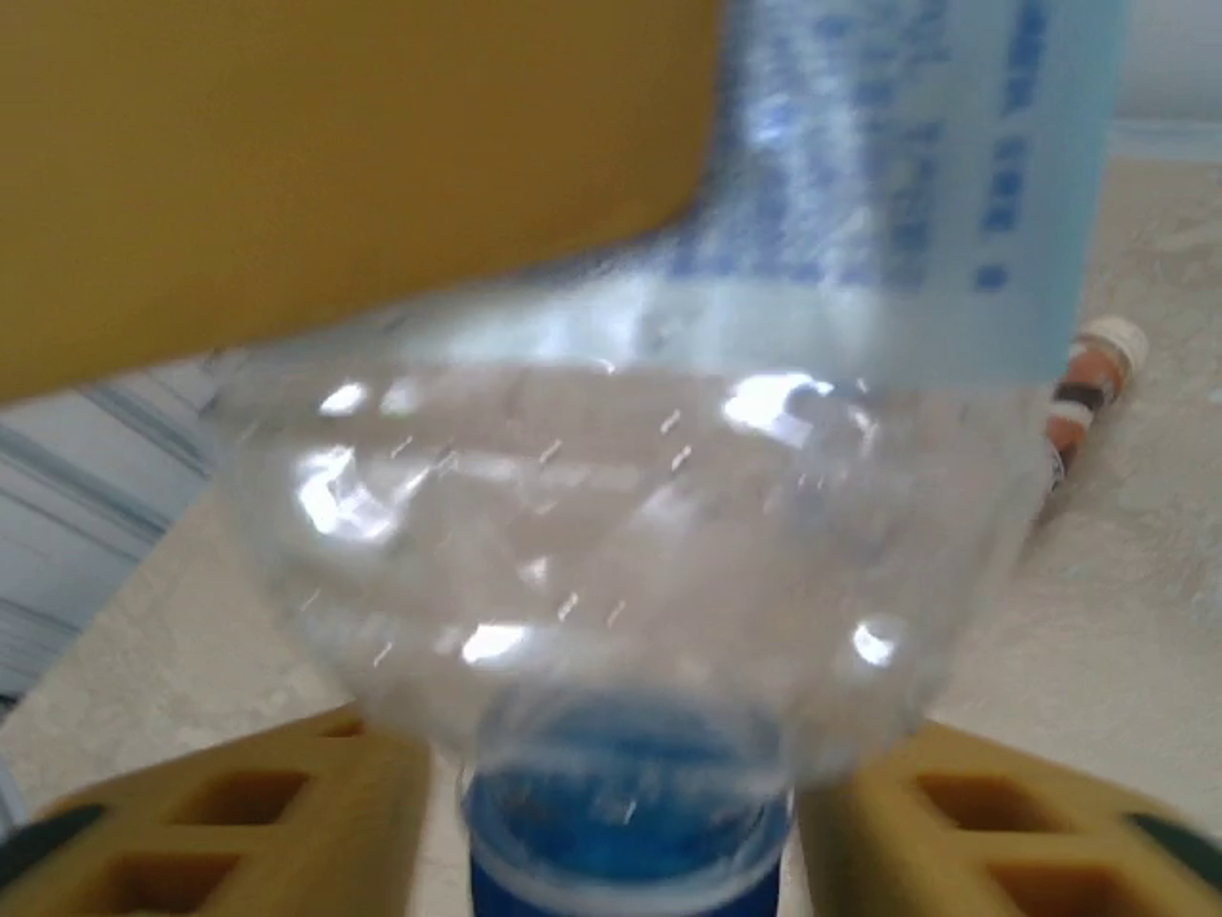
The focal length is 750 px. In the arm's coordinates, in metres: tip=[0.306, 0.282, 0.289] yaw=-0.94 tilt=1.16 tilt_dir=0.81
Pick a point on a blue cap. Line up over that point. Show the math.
Blue cap: pixel (627, 841)
Going straight down, the gripper lands: below the picture
Offset right in the picture ≈ 0.018 m
Offset up in the picture ≈ -0.022 m, after correcting for the viewing angle (in raw pixels, the point is above the landing spot)
Picture right, in the arm's axes = (cos(yaw), sin(yaw)) = (cos(-0.94), sin(-0.94)) = (0.590, -0.808)
Picture up, in the arm's axes = (-sin(yaw), cos(yaw)) = (0.808, 0.590)
Move = offset right × picture right + offset up × picture up = 0.018 × (0.590, -0.808) + (-0.022) × (0.808, 0.590) = (-0.007, -0.028) m
New position = tip + move = (0.306, 0.282) + (-0.007, -0.028) = (0.299, 0.254) m
Distance to move = √((-0.007)² + (-0.028)²) = 0.029 m
Lined up to begin with (within 0.02 m)? 0.029 ≥ 0.02, so no
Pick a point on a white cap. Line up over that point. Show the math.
White cap: pixel (1123, 342)
Going straight down, the gripper lands: below the picture
Offset right in the picture ≈ 0.167 m
Offset up in the picture ≈ 0.230 m
Picture right, in the arm's axes = (cos(yaw), sin(yaw)) = (cos(-0.94), sin(-0.94)) = (0.590, -0.808)
Picture up, in the arm's axes = (-sin(yaw), cos(yaw)) = (0.808, 0.590)
Move = offset right × picture right + offset up × picture up = 0.167 × (0.590, -0.808) + 0.230 × (0.808, 0.590) = (0.284, 0.001) m
New position = tip + move = (0.306, 0.282) + (0.284, 0.001) = (0.590, 0.283) m
Distance to move = √(0.284² + 0.001²) = 0.284 m
Lined up to begin with (within 0.02 m)? 0.284 ≥ 0.02, so no
